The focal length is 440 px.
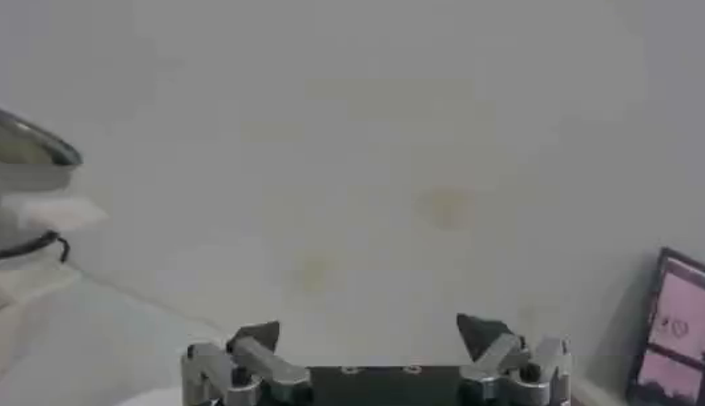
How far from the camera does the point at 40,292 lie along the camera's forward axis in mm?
332

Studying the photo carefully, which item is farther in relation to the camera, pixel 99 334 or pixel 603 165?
pixel 603 165

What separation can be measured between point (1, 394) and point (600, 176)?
0.820 metres

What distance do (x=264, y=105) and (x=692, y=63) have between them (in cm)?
67.3

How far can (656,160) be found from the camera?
2.313 feet

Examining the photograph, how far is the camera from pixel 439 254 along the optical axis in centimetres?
69.6

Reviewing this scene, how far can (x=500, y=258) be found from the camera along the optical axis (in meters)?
0.704

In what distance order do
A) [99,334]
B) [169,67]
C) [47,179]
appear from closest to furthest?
[47,179], [99,334], [169,67]

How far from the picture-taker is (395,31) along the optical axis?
2.151 feet

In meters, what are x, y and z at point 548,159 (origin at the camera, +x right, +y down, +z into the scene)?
(0.311, -0.069, 0.692)

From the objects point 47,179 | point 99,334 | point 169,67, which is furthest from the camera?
point 169,67

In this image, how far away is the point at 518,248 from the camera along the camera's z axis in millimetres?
705

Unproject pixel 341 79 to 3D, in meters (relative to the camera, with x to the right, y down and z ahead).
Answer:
(-0.017, -0.184, 0.658)

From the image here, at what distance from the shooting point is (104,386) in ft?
1.469

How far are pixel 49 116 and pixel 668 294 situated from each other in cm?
101.8

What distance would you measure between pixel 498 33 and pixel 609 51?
0.180m

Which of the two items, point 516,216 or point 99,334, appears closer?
point 99,334

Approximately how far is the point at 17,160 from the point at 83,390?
252 millimetres

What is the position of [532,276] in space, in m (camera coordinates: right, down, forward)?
(0.298, 0.121, 0.712)

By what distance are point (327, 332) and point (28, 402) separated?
40.5 centimetres

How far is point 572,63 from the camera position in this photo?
2.221 feet

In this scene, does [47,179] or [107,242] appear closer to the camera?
[47,179]

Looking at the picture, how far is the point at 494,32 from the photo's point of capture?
2.180 feet
